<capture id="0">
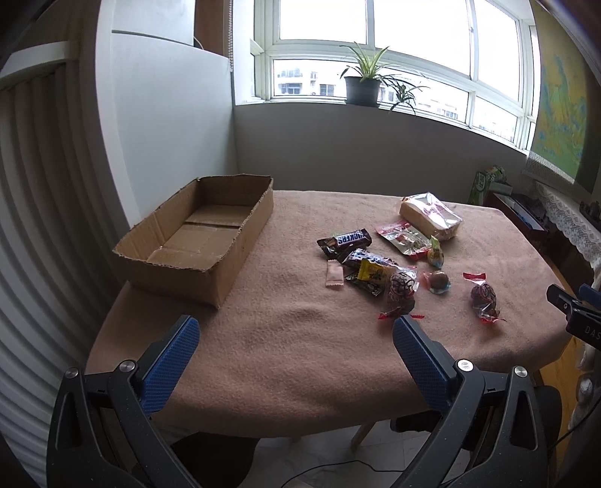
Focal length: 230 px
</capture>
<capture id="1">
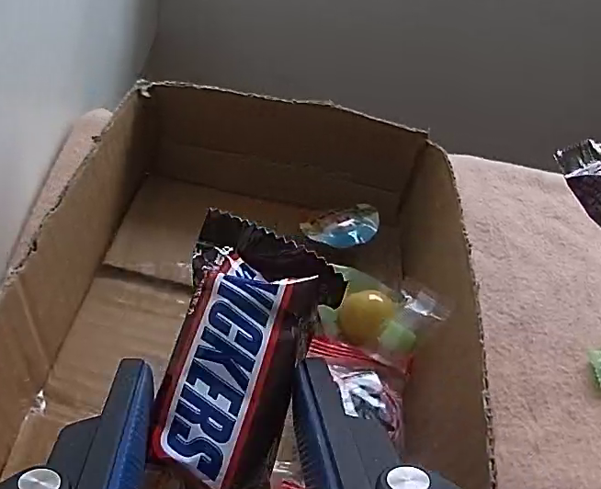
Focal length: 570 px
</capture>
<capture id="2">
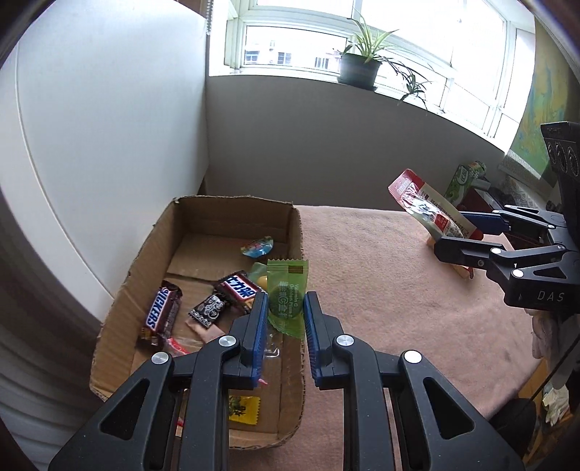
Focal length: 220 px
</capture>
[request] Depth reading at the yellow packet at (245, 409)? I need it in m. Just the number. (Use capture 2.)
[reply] 0.154
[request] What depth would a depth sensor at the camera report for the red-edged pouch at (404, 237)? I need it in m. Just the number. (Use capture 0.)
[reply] 0.349
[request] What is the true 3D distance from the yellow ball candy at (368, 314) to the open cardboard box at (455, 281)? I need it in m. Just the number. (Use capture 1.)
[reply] 0.044
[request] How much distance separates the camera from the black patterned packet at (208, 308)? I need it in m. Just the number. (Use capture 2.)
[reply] 0.221
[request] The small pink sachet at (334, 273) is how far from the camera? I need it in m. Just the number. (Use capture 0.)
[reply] 0.296
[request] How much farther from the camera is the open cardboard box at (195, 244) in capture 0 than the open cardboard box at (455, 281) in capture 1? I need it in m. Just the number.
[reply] 0.108
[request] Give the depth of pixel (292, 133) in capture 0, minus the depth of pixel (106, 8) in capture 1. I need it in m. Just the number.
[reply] 0.379
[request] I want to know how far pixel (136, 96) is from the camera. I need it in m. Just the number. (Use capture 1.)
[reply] 0.283
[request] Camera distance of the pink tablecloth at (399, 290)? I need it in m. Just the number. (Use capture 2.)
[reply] 0.277
